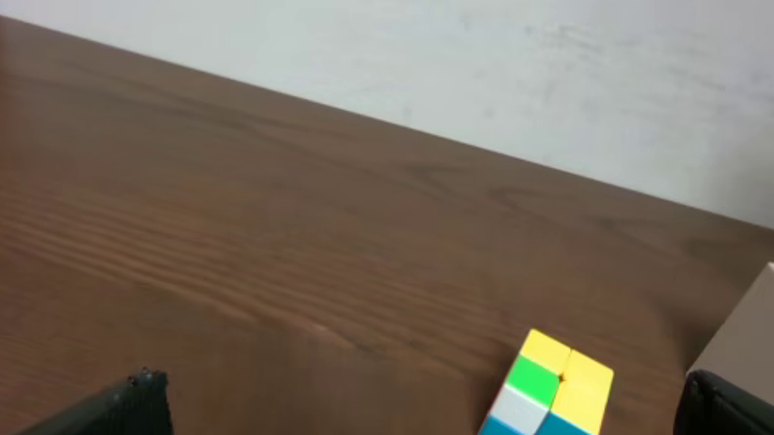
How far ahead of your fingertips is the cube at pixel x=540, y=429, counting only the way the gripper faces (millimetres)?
Approx. 116 millimetres
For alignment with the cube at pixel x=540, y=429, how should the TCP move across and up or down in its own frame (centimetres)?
Right: 6.2 centimetres, then down: 13.8 centimetres
